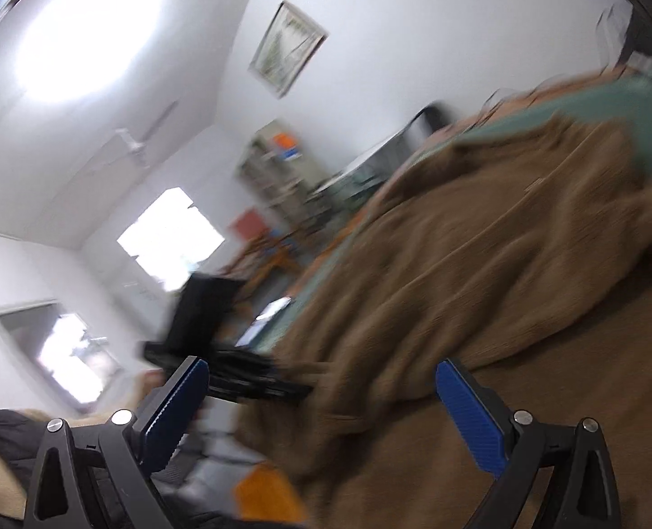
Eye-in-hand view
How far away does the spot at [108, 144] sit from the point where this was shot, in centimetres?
237.6
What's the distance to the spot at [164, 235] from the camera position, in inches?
148.3
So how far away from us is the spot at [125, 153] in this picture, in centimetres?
280.0
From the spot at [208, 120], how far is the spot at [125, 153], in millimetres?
1530
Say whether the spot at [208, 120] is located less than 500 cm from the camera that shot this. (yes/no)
Yes.
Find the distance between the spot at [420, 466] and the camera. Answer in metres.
0.135
